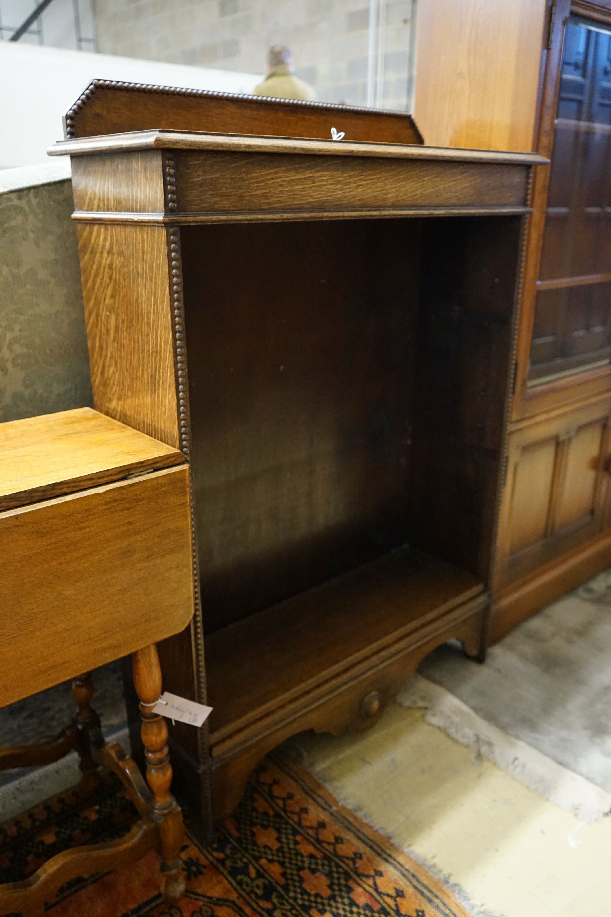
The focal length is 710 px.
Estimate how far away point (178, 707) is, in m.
1.299
